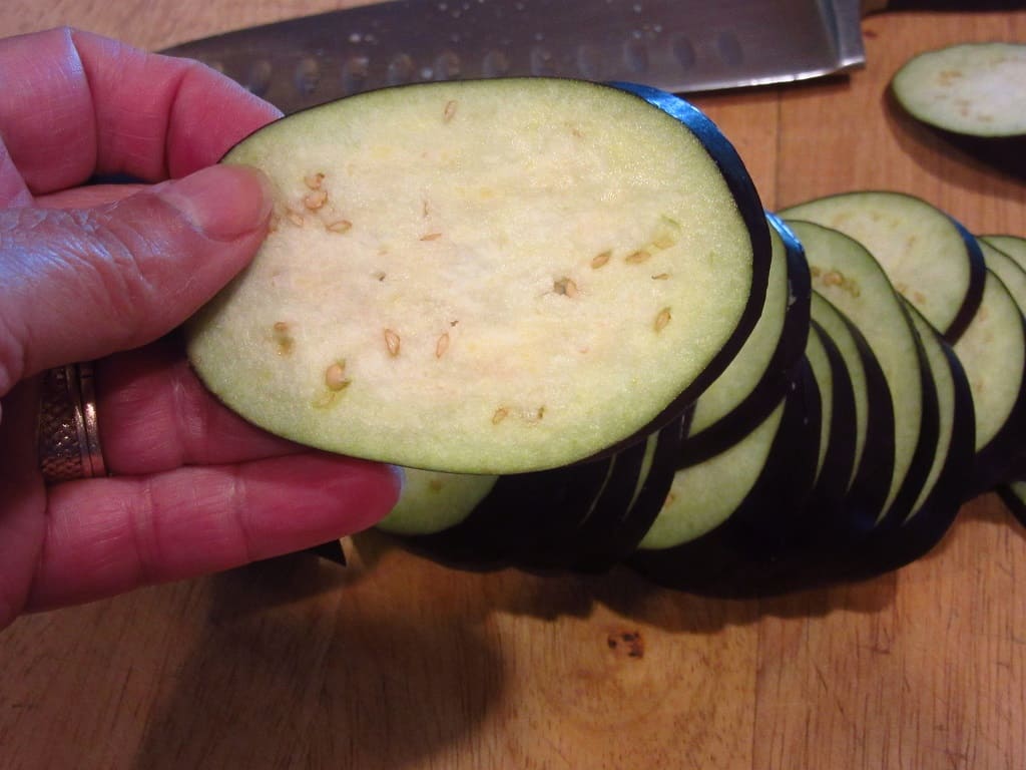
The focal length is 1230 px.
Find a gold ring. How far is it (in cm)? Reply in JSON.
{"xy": [69, 425], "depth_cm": 21.7}
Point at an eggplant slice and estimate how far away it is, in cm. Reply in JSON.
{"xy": [487, 275], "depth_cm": 19.3}
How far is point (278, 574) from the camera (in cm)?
25.0
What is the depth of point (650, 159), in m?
0.189
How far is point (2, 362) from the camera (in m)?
0.179
